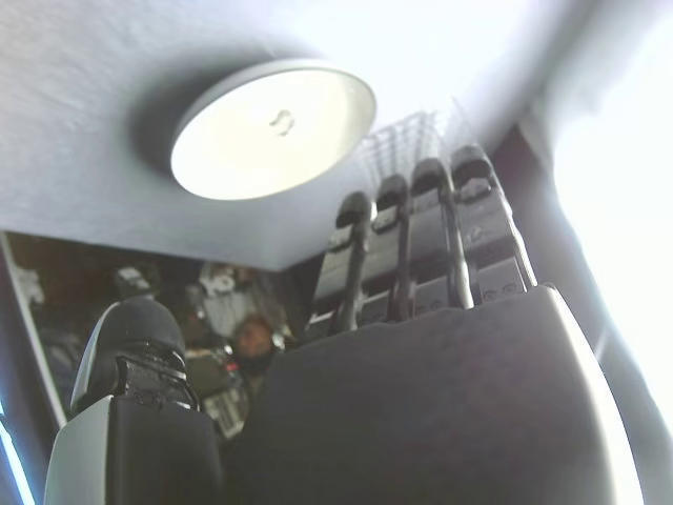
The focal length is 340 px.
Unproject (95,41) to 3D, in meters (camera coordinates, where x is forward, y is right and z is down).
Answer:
(0.187, -0.147, -0.126)

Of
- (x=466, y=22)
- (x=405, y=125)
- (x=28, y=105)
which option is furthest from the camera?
(x=405, y=125)

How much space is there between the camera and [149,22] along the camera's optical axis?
0.191 metres

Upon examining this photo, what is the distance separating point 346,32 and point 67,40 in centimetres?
17.9

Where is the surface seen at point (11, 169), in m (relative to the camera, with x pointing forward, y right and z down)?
(0.241, -0.250, -0.071)

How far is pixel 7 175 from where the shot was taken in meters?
0.244

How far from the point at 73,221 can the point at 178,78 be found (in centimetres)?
20.3

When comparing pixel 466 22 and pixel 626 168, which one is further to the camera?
pixel 626 168

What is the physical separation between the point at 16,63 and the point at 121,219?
0.215 metres

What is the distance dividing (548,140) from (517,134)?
0.283ft

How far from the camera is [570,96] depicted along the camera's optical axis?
497 millimetres

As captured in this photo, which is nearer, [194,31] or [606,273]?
[194,31]

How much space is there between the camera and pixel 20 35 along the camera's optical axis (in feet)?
0.544

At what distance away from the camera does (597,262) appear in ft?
2.068

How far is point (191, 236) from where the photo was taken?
494 mm

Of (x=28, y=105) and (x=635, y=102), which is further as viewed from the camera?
(x=635, y=102)

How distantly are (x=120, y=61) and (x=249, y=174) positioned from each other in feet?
0.515

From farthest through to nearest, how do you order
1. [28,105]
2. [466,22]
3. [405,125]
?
[405,125] → [466,22] → [28,105]

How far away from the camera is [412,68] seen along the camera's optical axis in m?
0.347

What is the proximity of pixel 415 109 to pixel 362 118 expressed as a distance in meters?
0.134

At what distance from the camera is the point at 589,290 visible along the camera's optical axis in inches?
27.10

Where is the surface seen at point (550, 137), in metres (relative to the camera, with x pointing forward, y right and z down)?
(0.578, 0.319, -0.220)

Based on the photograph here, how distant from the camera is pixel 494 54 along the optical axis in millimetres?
391
